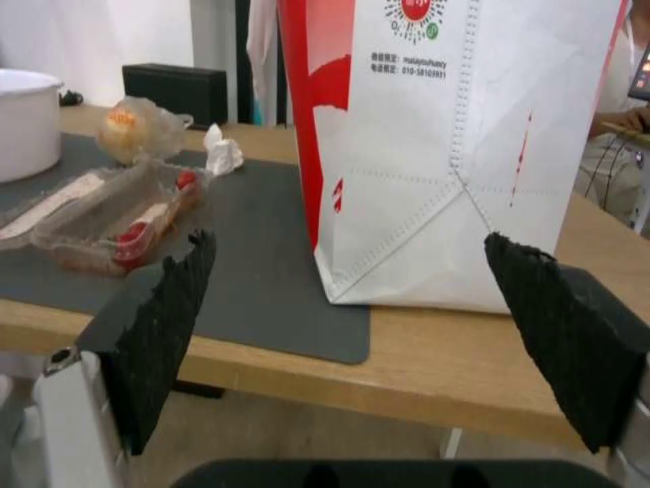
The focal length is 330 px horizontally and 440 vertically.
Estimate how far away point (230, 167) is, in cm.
55.1
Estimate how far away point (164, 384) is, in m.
0.085
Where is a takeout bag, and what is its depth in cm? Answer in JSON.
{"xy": [434, 135], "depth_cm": 25.7}
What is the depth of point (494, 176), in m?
0.268
